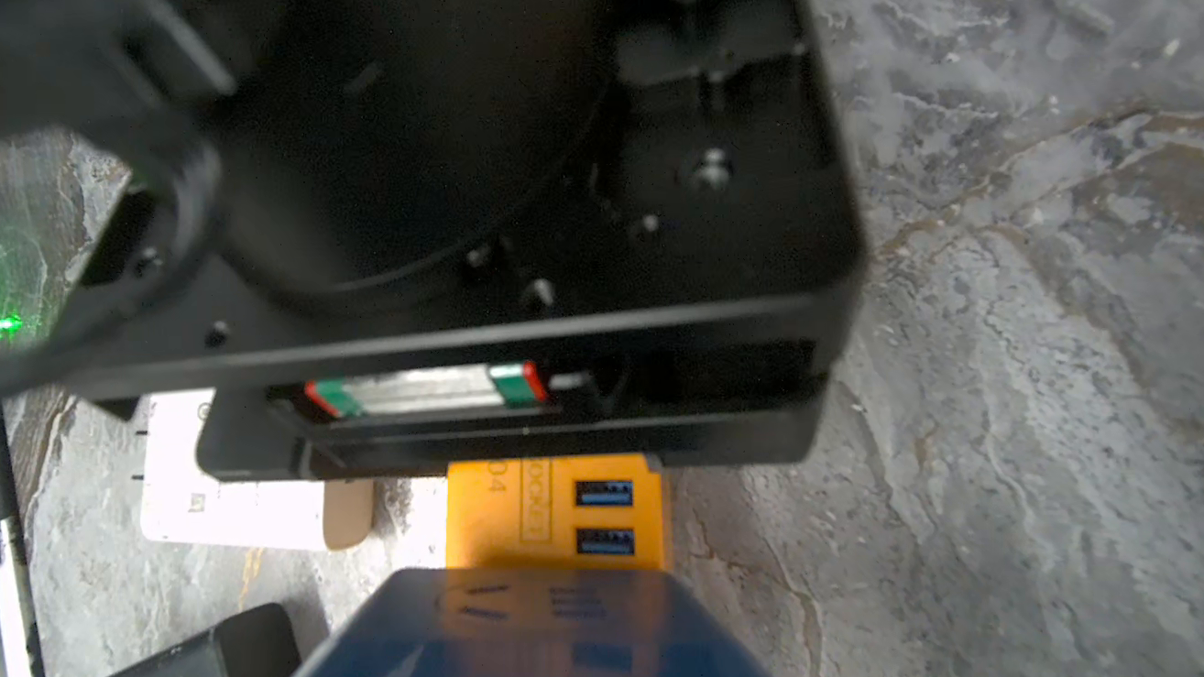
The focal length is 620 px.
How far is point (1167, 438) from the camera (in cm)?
13.9
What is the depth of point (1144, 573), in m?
0.136
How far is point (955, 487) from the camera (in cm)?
14.6
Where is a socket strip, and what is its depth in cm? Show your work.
Pixel: (501, 525)
Edges: (446, 512), (666, 512)
Span in the image = 666 - 446 = 220 px
Real span ≈ 4.6 cm
Depth = focal length * real span / span in the image = 620 * 4.6 / 220 = 13.0 cm
